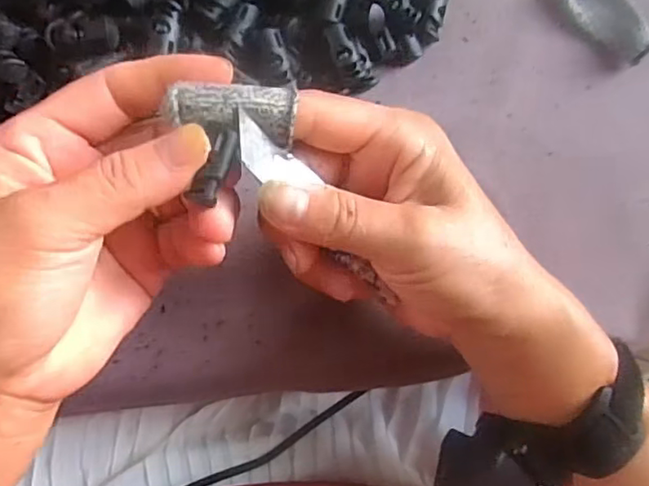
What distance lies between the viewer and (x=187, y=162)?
199mm

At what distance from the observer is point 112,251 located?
9.20 inches

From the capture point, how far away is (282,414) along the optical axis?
1.238 ft

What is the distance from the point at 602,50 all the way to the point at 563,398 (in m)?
0.185

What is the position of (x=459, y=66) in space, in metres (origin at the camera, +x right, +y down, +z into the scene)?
(0.069, -0.090, 0.305)

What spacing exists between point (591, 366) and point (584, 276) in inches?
3.01

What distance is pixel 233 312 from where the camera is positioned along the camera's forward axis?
28.9 cm

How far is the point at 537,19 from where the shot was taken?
0.309 metres

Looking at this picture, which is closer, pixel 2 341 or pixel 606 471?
pixel 2 341

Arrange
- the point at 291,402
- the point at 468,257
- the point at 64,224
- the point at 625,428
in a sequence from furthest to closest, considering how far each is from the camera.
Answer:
the point at 291,402 > the point at 625,428 > the point at 468,257 > the point at 64,224

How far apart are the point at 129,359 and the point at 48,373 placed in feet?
0.256

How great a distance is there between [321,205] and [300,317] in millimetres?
93

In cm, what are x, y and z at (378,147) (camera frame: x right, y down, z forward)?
(2.1, -3.6, 22.5)

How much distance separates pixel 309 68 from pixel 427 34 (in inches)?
2.43

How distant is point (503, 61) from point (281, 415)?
0.245 m

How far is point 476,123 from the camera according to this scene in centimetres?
30.4

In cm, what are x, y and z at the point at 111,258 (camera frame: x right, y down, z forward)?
(-7.8, 0.6, 23.2)

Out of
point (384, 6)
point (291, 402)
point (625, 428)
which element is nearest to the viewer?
point (625, 428)

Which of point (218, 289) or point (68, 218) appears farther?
point (218, 289)

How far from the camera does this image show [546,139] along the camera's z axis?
31.0 cm

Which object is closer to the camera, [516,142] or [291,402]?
[516,142]

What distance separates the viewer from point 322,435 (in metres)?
0.356

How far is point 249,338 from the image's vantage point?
0.943 feet
